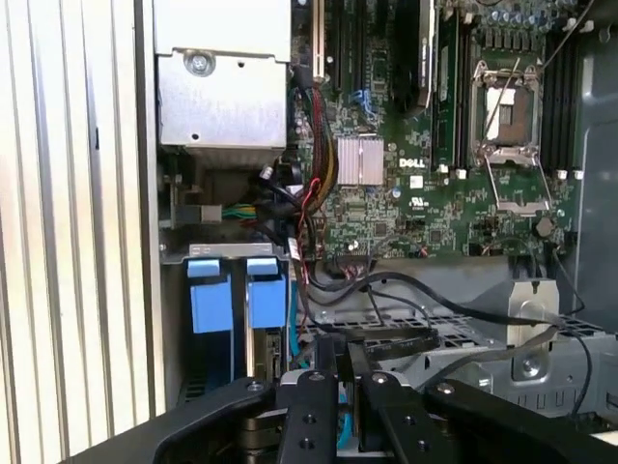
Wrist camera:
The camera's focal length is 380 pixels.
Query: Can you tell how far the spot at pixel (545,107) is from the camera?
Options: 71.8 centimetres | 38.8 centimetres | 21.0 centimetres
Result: 38.8 centimetres
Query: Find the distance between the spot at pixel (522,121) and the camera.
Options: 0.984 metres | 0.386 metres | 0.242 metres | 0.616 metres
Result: 0.386 metres
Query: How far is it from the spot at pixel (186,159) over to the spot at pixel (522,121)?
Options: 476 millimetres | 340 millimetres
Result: 340 millimetres
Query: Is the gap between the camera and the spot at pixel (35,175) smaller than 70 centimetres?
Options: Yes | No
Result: Yes
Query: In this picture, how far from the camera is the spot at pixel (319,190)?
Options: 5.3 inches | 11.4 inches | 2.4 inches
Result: 11.4 inches
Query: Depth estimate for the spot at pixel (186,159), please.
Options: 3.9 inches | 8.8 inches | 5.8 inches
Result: 8.8 inches
